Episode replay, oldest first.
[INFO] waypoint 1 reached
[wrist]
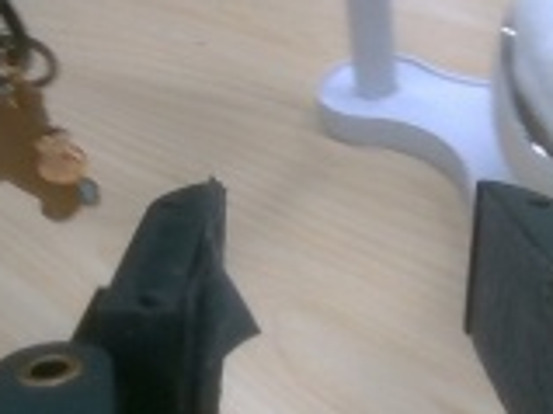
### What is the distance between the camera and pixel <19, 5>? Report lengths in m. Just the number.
0.538

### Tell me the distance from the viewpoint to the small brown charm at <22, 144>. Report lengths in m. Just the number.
0.228

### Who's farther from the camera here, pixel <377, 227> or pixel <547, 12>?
pixel <377, 227>

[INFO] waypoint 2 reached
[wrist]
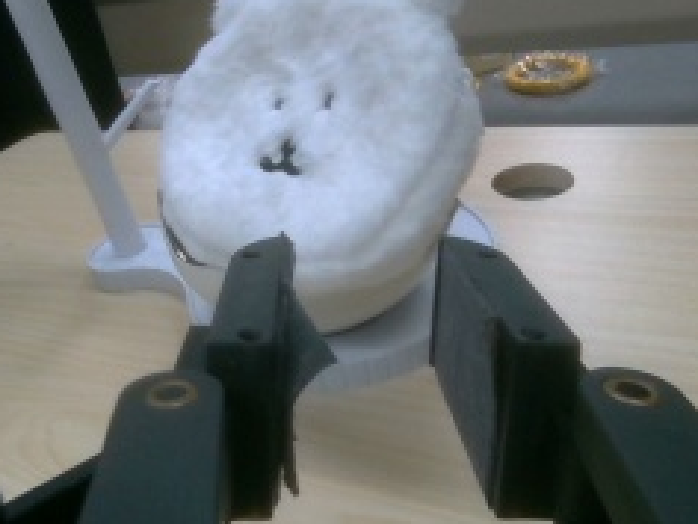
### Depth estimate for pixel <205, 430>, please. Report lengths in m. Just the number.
0.063

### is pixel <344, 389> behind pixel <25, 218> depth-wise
no

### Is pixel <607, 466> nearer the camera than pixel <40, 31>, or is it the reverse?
pixel <607, 466>

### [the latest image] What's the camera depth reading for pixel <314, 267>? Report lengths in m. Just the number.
0.219

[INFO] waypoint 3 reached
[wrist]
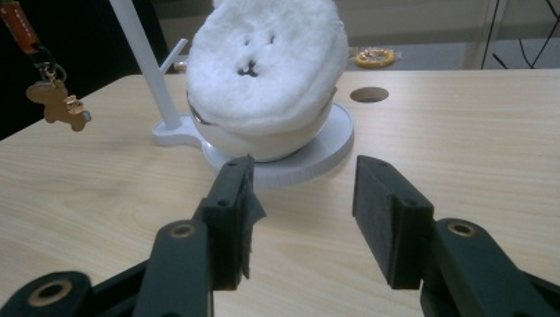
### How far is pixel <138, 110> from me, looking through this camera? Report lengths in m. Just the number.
0.490

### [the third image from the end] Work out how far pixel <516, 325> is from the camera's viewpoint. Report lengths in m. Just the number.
0.085

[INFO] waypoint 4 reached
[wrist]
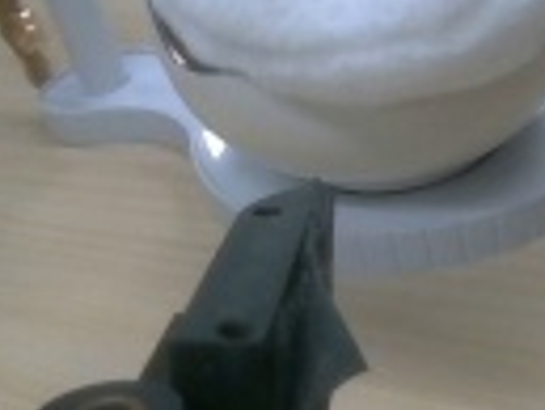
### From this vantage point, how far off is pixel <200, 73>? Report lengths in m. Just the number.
0.256

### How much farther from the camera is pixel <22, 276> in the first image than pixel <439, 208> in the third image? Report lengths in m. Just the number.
0.090

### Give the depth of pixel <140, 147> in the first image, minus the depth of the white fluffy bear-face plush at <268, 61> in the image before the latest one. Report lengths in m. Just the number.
0.155

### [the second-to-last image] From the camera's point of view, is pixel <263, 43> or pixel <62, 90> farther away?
pixel <62, 90>

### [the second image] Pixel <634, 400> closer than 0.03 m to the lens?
no

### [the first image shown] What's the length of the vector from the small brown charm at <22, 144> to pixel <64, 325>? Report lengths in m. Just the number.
0.091

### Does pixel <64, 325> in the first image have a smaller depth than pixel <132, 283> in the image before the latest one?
no

